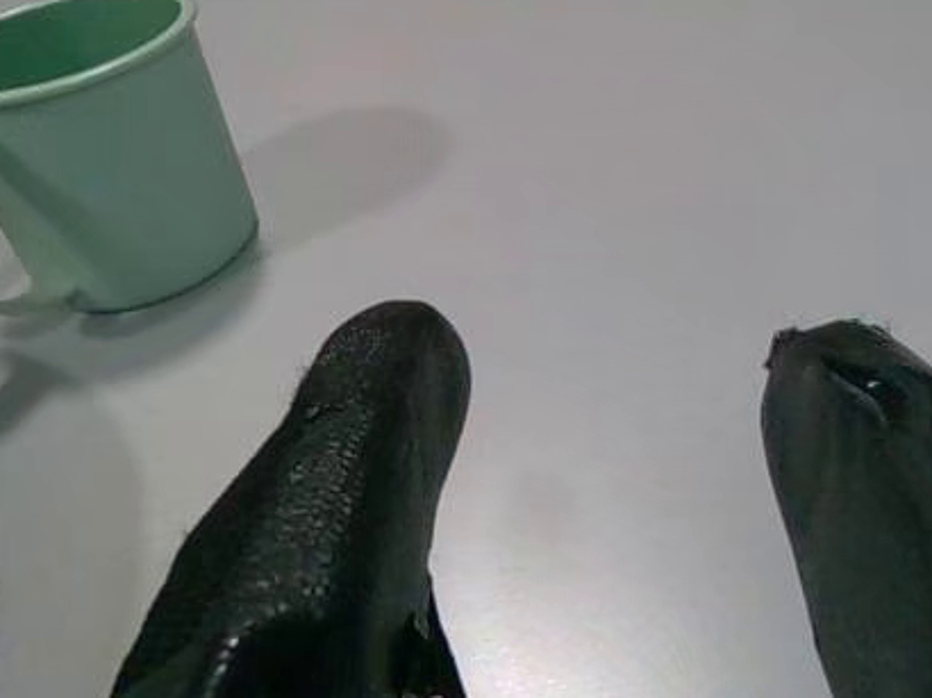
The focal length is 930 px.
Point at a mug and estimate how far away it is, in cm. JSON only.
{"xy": [87, 151], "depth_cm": 27.6}
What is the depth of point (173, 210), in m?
0.304
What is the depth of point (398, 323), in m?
0.089
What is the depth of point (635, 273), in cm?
30.9
